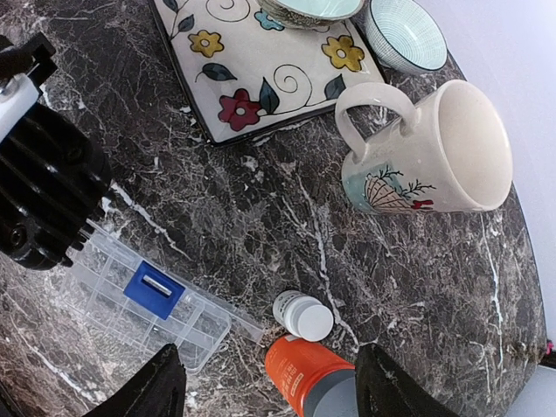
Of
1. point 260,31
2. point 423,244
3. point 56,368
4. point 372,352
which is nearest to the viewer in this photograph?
point 372,352

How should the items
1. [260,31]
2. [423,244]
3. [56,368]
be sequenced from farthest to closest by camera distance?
[423,244] → [260,31] → [56,368]

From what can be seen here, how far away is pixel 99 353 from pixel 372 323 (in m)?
0.264

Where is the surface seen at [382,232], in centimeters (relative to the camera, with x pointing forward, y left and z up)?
(29.7, -10.8, -2.4)

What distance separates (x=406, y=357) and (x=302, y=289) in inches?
6.43

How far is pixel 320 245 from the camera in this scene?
0.275m

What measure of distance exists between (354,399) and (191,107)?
0.249 metres

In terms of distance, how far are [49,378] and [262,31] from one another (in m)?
0.398

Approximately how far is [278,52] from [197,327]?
26.8 cm

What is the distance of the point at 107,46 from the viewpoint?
0.761 feet

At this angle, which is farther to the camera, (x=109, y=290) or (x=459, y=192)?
(x=109, y=290)

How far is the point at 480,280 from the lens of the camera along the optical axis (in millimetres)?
342

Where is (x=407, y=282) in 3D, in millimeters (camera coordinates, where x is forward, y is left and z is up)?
(302, -143, -81)

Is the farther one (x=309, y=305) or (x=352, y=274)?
(x=352, y=274)

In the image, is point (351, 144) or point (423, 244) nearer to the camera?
point (351, 144)

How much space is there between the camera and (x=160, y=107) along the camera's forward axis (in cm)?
24.4

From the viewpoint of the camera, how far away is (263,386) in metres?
0.246

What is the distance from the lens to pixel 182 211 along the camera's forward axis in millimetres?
242

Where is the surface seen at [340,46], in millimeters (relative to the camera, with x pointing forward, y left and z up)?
(294, -70, 179)

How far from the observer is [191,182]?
24.6cm

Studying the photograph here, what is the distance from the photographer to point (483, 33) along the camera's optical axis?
32.8 centimetres

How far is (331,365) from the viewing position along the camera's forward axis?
17.9 centimetres

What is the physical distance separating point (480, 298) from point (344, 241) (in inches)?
9.62
